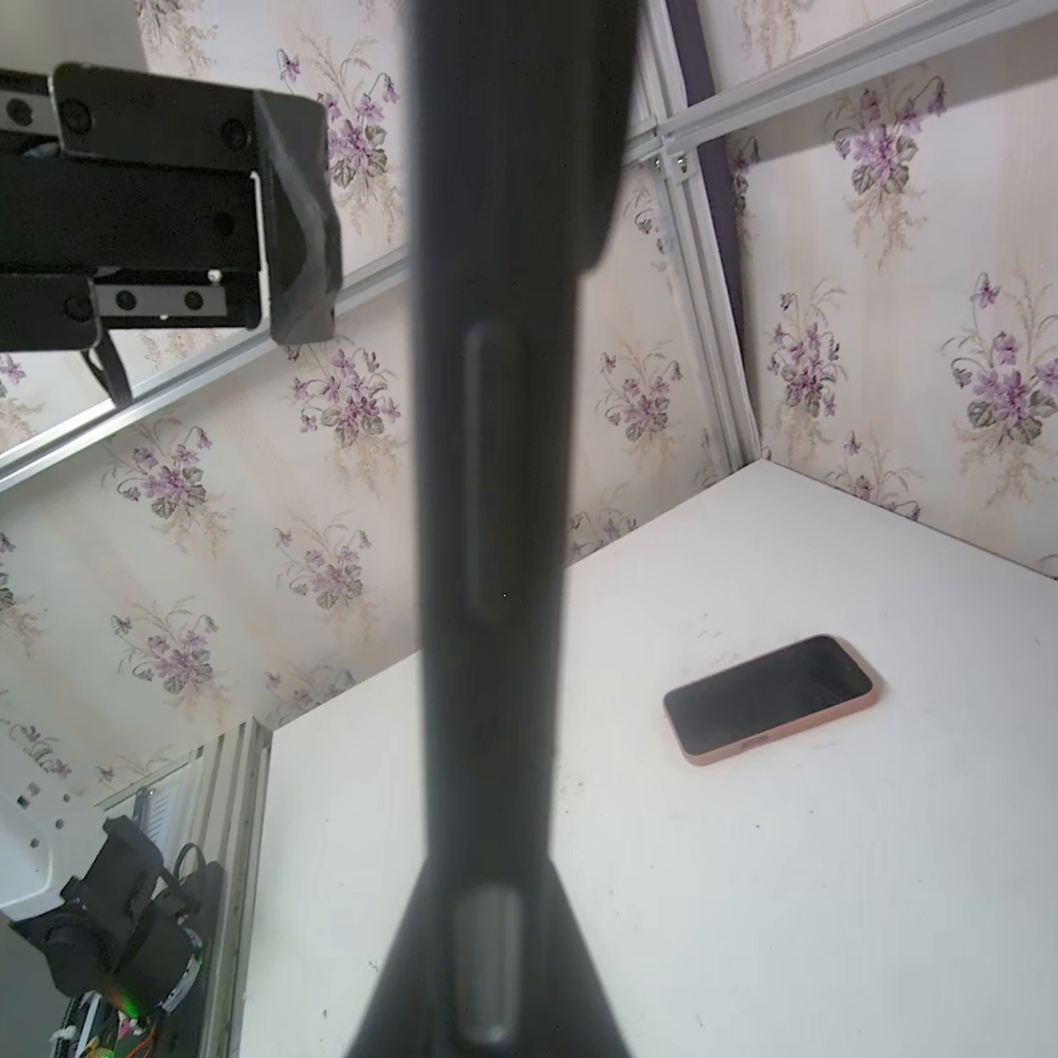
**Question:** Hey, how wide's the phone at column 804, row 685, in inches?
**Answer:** Roughly 2.7 inches.

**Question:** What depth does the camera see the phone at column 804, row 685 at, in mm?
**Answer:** 483 millimeters.

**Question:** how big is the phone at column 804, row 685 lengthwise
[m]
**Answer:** around 0.148 meters

